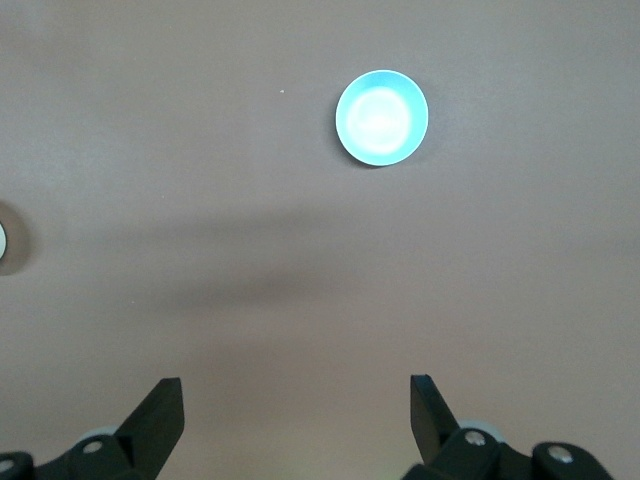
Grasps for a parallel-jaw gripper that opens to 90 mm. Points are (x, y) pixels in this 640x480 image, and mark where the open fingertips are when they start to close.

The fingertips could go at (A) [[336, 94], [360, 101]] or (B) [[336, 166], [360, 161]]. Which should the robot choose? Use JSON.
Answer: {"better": "A", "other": "finger_hits_object"}

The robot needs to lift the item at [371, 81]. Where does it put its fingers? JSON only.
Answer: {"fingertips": [[380, 98], [383, 59]]}

